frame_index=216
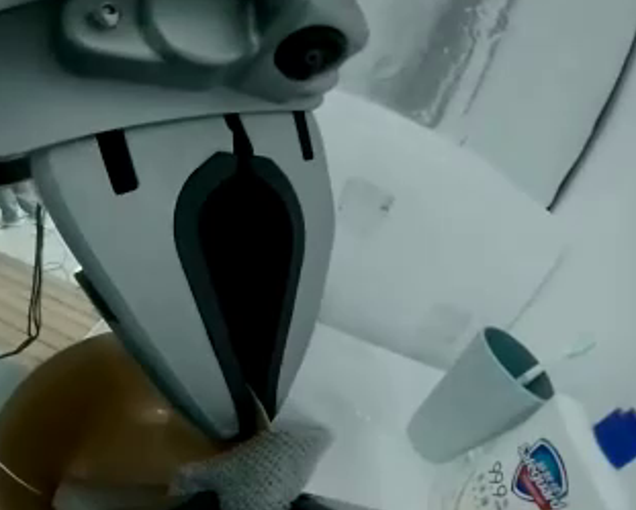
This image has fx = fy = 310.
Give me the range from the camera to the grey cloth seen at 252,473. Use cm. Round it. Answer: ~7 centimetres
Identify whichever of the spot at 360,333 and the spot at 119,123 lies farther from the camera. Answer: The spot at 360,333
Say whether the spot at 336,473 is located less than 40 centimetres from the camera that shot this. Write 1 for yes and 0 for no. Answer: 1
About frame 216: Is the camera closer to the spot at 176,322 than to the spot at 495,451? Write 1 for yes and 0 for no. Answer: 1
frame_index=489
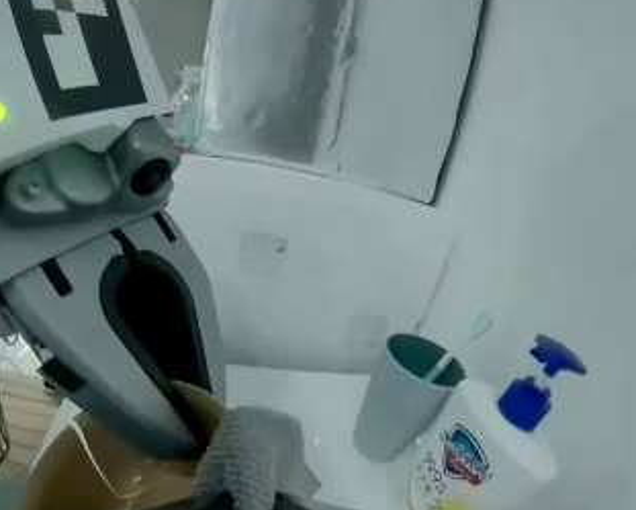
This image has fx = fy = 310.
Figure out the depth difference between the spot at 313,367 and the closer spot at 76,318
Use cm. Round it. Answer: ~37 centimetres
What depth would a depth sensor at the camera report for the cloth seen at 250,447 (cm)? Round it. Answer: ~9 centimetres
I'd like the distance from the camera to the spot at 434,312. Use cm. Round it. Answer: ~45 centimetres
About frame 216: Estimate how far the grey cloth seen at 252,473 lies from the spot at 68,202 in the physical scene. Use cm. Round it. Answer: ~9 centimetres
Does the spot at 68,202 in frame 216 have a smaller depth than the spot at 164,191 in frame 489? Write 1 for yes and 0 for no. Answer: 1
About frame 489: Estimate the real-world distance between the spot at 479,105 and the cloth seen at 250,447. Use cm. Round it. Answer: ~53 centimetres
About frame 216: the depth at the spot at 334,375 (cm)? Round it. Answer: ~31 centimetres
